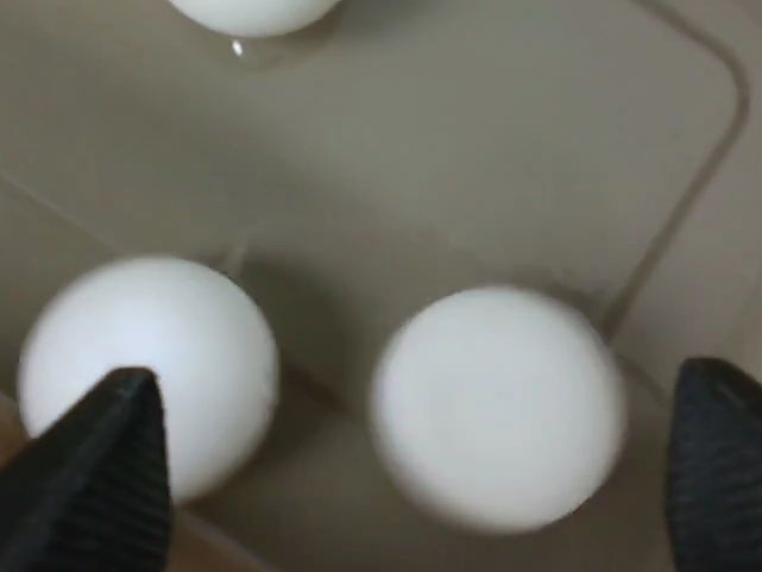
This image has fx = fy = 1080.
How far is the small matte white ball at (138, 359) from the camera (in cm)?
16.6
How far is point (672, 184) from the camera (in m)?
0.211
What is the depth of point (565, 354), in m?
0.174
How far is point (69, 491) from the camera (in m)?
0.088
